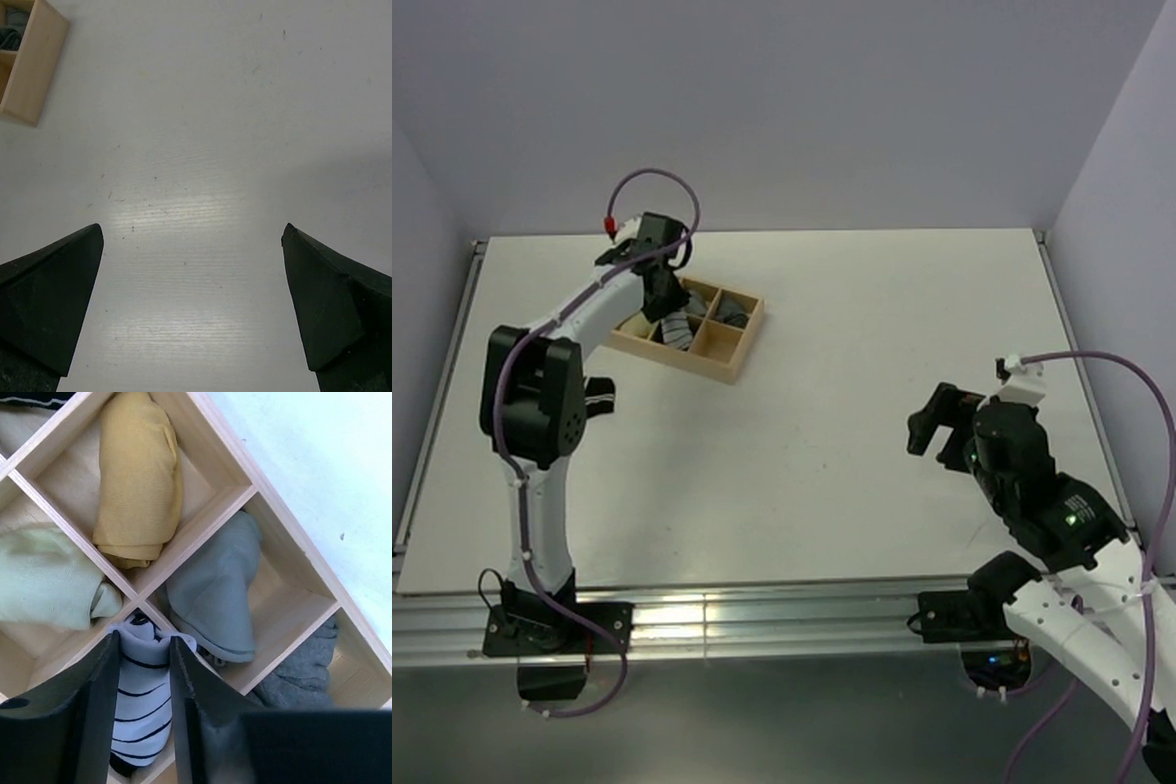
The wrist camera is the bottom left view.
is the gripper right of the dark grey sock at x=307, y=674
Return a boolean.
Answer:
False
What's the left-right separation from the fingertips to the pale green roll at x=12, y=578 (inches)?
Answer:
2.4 in to the left.
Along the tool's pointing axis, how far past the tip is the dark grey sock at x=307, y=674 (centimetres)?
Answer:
Around 1.4 cm to go.
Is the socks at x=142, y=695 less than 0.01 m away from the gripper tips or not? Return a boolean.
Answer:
False
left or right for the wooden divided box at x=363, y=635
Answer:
Confirmed: right.
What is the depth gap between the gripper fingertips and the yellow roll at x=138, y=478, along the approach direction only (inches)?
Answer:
I'd say 2.4 in.
